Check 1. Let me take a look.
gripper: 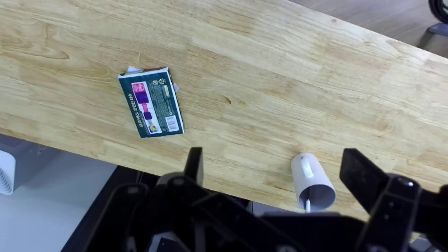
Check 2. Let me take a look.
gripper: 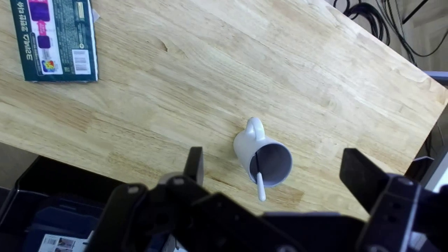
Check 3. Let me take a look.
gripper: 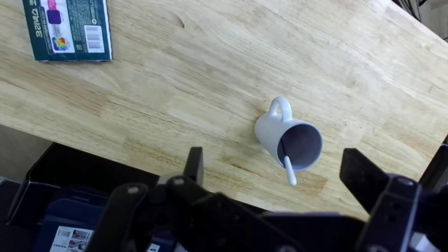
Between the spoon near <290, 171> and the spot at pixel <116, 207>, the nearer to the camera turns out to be the spot at pixel <116, 207>.
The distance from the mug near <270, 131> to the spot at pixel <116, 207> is 37 centimetres.
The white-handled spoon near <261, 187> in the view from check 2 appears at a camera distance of 43 centimetres.
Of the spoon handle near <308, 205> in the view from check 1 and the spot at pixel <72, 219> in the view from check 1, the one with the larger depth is the spot at pixel <72, 219> in the view from check 1.
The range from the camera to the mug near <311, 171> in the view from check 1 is 56 centimetres.
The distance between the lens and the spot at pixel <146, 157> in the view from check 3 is 49 centimetres.
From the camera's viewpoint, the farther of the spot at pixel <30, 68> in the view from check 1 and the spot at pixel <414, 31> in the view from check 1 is the spot at pixel <414, 31> in the view from check 1.
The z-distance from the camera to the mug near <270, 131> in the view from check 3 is 44 centimetres.
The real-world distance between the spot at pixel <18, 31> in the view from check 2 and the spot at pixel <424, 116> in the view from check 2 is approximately 89 centimetres.
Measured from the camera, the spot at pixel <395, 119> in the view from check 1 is 60 centimetres away.
